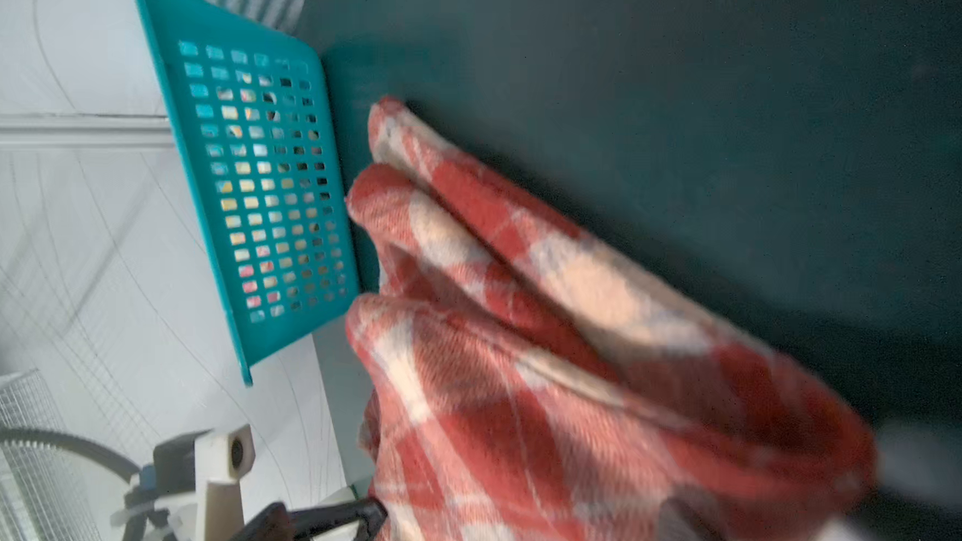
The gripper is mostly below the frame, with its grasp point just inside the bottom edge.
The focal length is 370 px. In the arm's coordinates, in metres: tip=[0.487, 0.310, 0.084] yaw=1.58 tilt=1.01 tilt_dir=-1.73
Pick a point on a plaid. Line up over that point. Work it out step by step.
Plaid: at (568, 399)
Where the gripper would land: (566, 465)
Gap right in the picture ≈ -0.003 m
Gap up in the picture ≈ 0.021 m
Picture right, in the arm's axes = (cos(yaw), sin(yaw)) = (cos(1.58), sin(1.58)) = (-0.009, 1.000)
Picture up, in the arm's axes = (-sin(yaw), cos(yaw)) = (-1.000, -0.009)
Move = gap right · picture right + gap up · picture up = -0.003 · (-0.009, 1.000) + 0.021 · (-1.000, -0.009) = (-0.021, -0.003) m
New position = tip + move = (0.487, 0.310) + (-0.021, -0.003) = (0.466, 0.307) m
Length of the move = √((-0.021)² + (-0.003)²) = 0.021 m
Lined up already (within 0.02 m)? 0.021 ≥ 0.02, so no
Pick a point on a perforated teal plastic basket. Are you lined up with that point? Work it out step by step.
Perforated teal plastic basket: at (240, 78)
Where the gripper would land: (566, 465)
Gap right in the picture ≈ -0.254 m
Gap up in the picture ≈ 0.139 m
Picture right, in the arm's axes = (cos(yaw), sin(yaw)) = (cos(1.58), sin(1.58)) = (-0.009, 1.000)
Picture up, in the arm's axes = (-sin(yaw), cos(yaw)) = (-1.000, -0.009)
Move = gap right · picture right + gap up · picture up = -0.254 · (-0.009, 1.000) + 0.139 · (-1.000, -0.009) = (-0.137, -0.255) m
New position = tip + move = (0.487, 0.310) + (-0.137, -0.255) = (0.350, 0.055) m
Length of the move = √((-0.137)² + (-0.255)²) = 0.289 m
Lined up (within 0.02 m)? 0.289 ≥ 0.02, so no
